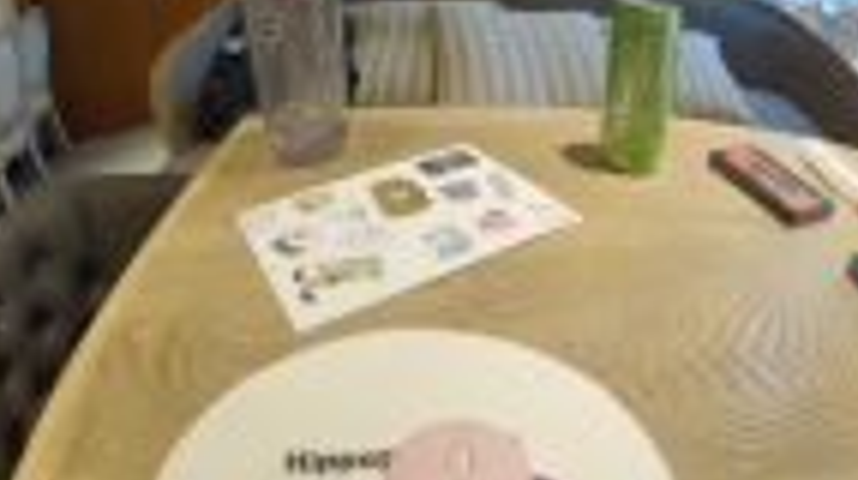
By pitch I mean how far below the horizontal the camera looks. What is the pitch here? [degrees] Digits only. 35
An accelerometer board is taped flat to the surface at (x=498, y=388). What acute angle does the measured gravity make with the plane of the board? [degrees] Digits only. 89
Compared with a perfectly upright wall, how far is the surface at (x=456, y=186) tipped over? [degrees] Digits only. 89
